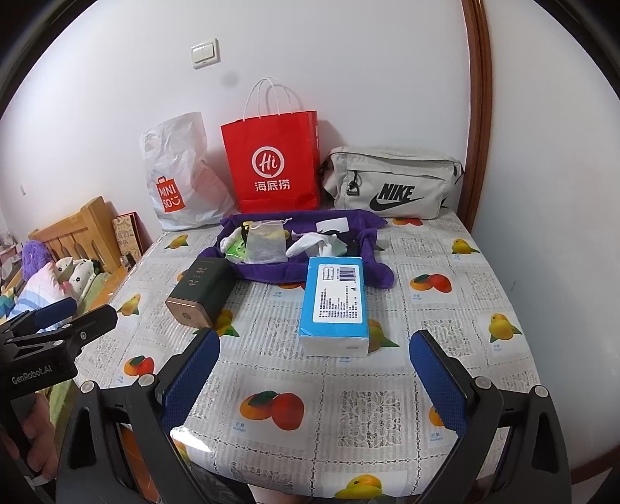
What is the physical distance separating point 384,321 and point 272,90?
64.8 centimetres

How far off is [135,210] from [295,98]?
0.782 m

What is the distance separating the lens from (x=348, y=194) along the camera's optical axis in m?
0.584

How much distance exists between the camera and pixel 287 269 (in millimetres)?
420

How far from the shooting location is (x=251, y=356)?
1.069 feet

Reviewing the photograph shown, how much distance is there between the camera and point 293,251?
0.450 m

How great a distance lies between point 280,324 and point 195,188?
41.6cm

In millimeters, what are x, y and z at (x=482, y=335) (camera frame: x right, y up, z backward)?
(274, -119, -309)

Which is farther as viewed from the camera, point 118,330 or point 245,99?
point 245,99

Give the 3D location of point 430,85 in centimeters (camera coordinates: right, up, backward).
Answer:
(33.3, 51.5, -48.8)

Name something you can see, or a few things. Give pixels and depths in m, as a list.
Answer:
- purple cloth (271,268): 0.420 m
- blue box (335,299): 0.327 m
- grey bag (391,182): 0.547 m

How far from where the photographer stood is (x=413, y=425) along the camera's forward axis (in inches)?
9.00

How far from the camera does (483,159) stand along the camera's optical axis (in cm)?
55.0

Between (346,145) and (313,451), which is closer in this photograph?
(313,451)

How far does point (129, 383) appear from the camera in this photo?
0.272 meters

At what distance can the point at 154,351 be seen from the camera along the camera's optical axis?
12.83 inches

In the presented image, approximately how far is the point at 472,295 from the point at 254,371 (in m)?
0.401

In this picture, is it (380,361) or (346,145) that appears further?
(346,145)
